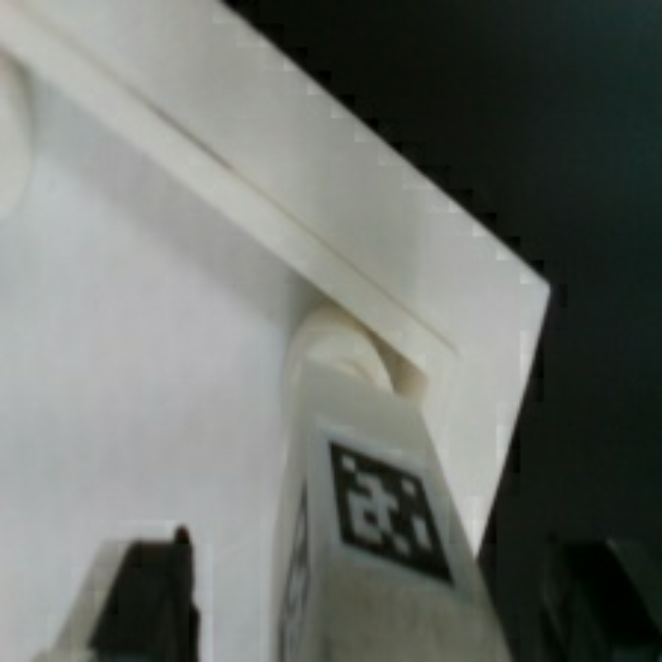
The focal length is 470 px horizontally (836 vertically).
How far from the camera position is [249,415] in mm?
153

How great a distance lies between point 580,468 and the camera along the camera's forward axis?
172 mm

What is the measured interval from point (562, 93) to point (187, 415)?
0.452 ft

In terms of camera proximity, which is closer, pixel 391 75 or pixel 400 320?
pixel 400 320

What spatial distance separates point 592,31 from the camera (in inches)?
6.14

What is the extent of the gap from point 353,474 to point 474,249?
61 millimetres

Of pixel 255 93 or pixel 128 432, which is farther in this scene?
pixel 128 432

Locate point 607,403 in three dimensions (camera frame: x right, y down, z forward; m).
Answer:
(0.099, 0.016, 0.170)

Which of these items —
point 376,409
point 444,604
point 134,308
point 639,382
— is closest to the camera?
point 444,604

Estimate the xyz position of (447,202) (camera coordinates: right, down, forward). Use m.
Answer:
(0.031, -0.019, 0.127)

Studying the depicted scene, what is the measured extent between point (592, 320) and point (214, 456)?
0.134m

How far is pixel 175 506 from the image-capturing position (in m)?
0.153

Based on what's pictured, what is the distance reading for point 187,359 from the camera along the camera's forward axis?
14.9 cm

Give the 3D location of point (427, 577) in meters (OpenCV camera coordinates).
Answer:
(0.015, 0.023, 0.076)

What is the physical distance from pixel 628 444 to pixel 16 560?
212mm

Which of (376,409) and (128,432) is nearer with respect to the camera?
(376,409)

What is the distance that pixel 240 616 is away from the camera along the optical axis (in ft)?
0.525

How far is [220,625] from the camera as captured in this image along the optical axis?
15.9 cm

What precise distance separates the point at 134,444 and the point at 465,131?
12.2 centimetres

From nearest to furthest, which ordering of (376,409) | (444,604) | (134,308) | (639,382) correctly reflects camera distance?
(444,604), (376,409), (134,308), (639,382)

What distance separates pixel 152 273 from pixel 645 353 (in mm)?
172

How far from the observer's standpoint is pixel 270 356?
0.497 feet

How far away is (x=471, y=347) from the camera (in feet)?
0.434
